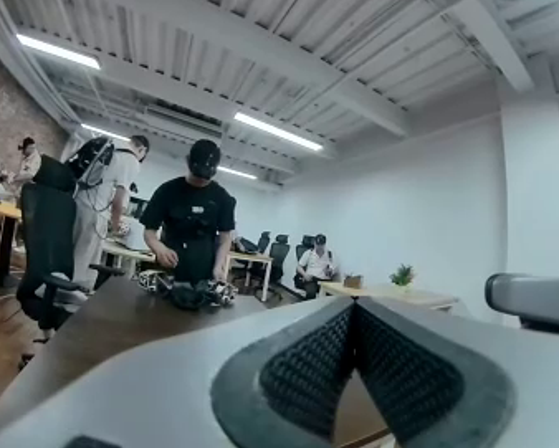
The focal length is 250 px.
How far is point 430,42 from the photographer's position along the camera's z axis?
1.554 metres

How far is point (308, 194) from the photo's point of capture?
4900mm

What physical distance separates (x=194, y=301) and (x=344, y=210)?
9.935 feet

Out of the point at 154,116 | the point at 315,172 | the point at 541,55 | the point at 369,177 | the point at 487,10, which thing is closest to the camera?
the point at 487,10

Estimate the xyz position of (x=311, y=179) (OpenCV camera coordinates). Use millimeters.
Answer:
(616, -873, 4868)

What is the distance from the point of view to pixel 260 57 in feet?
6.772

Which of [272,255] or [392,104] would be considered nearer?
[392,104]

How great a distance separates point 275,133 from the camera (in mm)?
3032

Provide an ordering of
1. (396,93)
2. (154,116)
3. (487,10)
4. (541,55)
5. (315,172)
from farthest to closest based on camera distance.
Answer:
(315,172), (154,116), (396,93), (541,55), (487,10)

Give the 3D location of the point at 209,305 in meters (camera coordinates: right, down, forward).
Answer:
(-0.351, 0.400, 1.275)

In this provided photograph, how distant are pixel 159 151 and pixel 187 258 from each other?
4899mm

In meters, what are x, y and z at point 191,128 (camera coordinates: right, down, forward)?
(-1.605, -1.598, 4.217)

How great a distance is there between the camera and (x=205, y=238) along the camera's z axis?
151.4 centimetres

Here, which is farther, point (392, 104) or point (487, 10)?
point (392, 104)

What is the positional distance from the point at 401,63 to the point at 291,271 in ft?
13.738

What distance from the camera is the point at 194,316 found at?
1080 millimetres

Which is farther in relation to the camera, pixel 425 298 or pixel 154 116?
pixel 154 116

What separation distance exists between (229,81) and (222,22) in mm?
1289

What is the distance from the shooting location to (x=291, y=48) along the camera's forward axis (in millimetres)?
2099

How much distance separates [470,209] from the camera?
6.527 ft

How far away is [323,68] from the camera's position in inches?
88.05

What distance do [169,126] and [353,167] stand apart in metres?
3.308

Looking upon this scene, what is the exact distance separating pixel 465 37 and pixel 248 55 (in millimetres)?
2014
